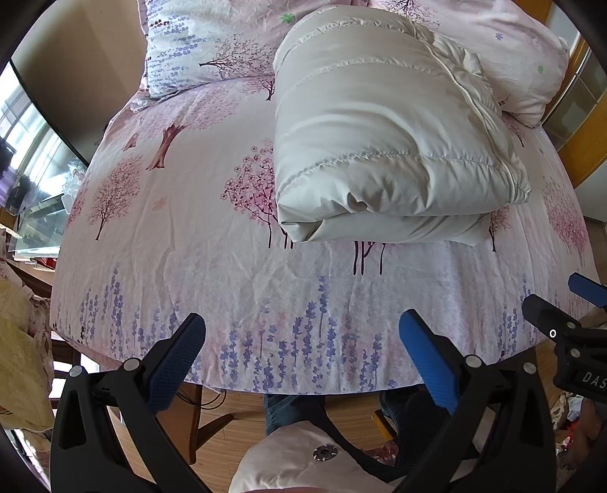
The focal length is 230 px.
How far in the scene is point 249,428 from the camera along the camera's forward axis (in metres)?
0.748

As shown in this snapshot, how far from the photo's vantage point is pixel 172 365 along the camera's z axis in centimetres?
7.2

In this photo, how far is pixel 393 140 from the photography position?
134 millimetres

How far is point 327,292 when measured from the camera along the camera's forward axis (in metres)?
0.226

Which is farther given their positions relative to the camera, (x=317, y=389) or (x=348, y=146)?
(x=317, y=389)

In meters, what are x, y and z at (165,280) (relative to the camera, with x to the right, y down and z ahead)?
(-0.152, 0.038, 0.227)

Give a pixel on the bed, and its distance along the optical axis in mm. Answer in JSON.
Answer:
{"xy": [171, 247], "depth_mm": 241}

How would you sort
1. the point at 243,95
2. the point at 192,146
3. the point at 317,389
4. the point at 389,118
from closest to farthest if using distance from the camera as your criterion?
1. the point at 389,118
2. the point at 317,389
3. the point at 192,146
4. the point at 243,95

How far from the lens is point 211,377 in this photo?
0.646 ft

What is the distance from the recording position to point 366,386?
7.50 inches

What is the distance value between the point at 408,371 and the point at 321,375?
8.8 centimetres

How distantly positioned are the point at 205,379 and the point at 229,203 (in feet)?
0.644

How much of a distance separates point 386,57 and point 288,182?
14.6 centimetres

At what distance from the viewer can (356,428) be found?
71.2 centimetres

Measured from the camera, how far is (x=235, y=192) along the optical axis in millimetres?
264

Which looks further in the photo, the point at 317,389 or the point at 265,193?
the point at 265,193

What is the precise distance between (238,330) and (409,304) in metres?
0.175

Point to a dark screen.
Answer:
[39, 142]

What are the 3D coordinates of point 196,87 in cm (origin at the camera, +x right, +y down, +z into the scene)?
(-21.4, -32.4, 35.7)
